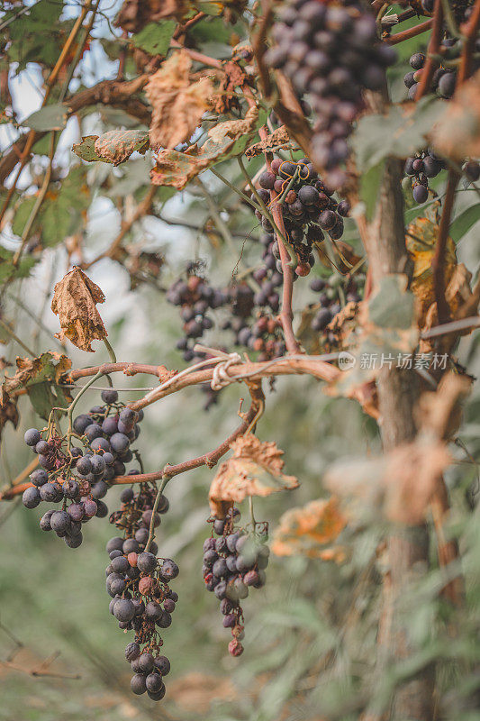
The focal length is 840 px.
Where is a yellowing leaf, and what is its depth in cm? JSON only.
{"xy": [176, 101], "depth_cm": 61.2}
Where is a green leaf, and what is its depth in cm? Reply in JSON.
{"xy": [394, 132], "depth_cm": 54.1}
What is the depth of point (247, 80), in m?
0.721
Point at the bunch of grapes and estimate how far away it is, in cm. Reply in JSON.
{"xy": [141, 588], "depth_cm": 69.3}
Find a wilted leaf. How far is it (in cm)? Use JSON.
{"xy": [391, 482], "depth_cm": 47.9}
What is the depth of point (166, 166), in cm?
65.7
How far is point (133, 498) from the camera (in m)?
0.760
